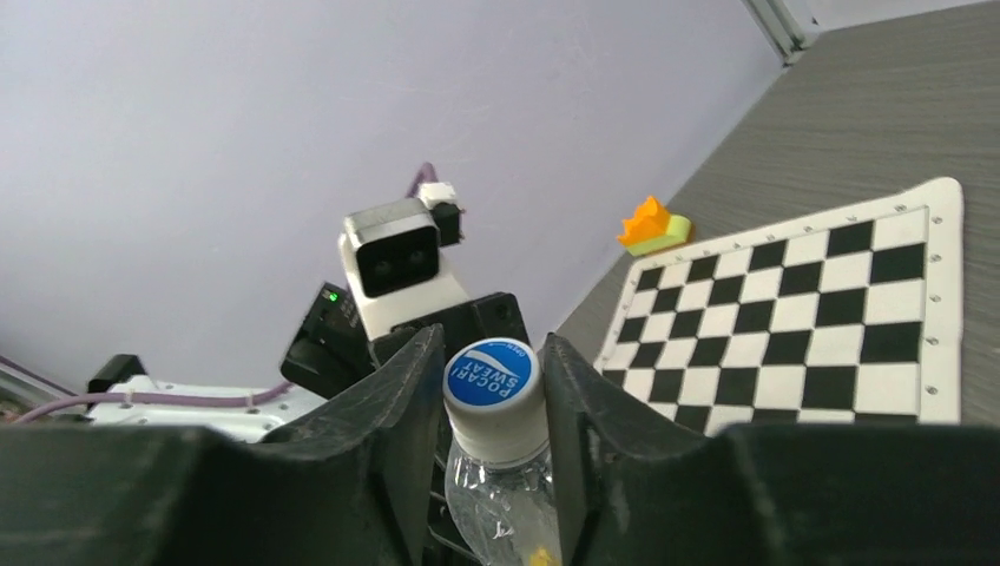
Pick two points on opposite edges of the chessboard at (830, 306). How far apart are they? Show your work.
Actual size ≈ 32.6 cm
Endpoints: (614, 316), (961, 300)
Size in the image = √((961 - 614)² + (316 - 300)²) = 347 px
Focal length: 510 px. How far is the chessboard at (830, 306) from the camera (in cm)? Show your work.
Distance = focal length × actual size / size in the image = 510 × 32.6 / 347 = 47.9 cm
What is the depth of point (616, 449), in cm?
6.3
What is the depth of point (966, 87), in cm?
45.1
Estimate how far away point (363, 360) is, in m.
0.316
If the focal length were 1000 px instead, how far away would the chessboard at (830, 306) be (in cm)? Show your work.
Distance = focal length × actual size / size in the image = 1000 × 32.6 / 347 = 93.9 cm
